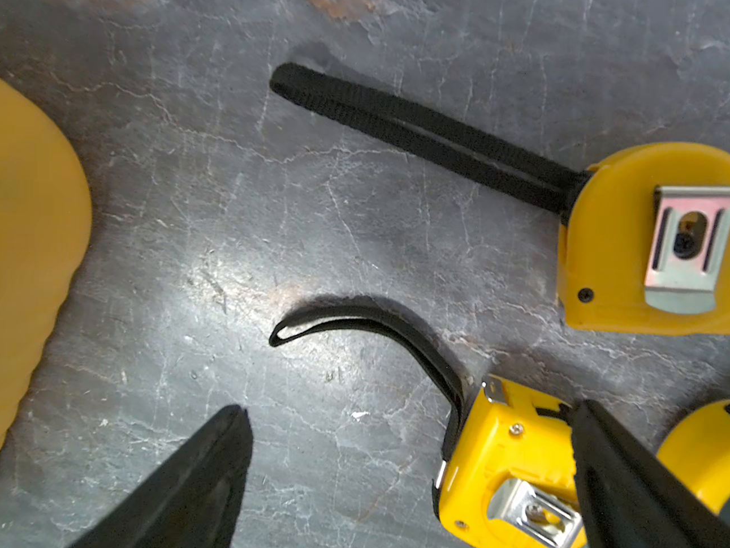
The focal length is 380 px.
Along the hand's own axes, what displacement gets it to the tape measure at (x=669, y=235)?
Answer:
0.073 metres to the right, 0.037 metres up and 0.032 metres forward
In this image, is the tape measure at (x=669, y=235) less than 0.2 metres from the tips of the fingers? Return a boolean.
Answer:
true
